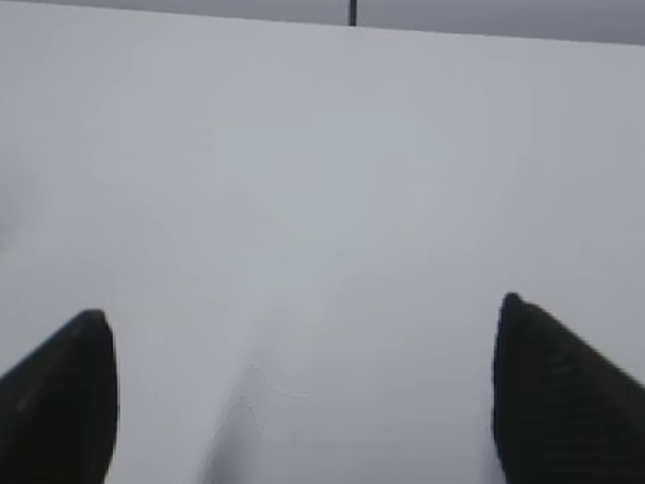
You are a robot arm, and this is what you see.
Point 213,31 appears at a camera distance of 376 millimetres.
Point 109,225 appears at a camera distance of 252 millimetres.
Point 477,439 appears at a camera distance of 185 millimetres.
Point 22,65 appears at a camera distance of 347 millimetres.
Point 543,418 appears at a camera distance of 102 millimetres.
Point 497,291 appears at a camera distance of 225 millimetres.
